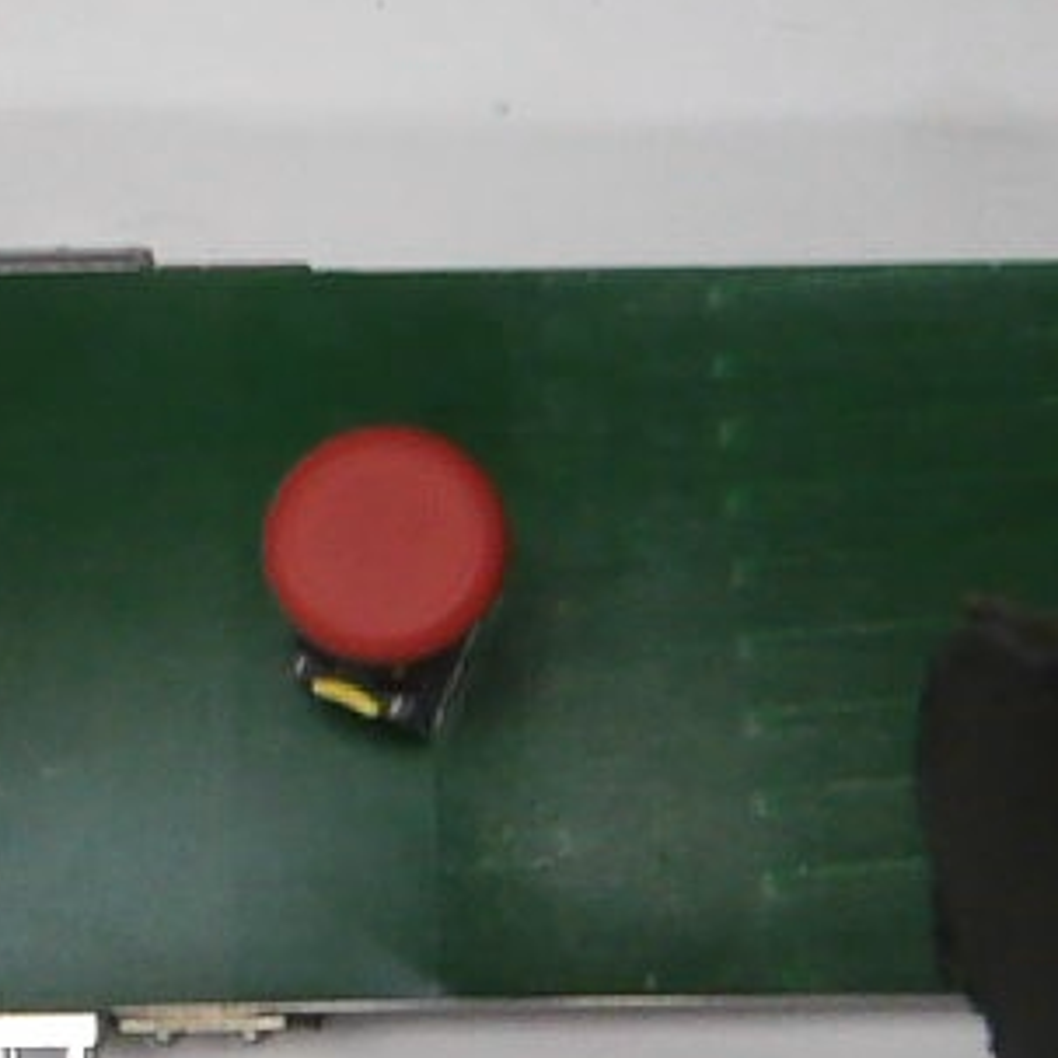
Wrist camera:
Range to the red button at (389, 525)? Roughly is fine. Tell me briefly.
Seen from the camera, the red button at (389, 525) lies at a depth of 29 cm.

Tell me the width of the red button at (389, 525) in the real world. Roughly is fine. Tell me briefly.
For the red button at (389, 525), the width is 4 cm.

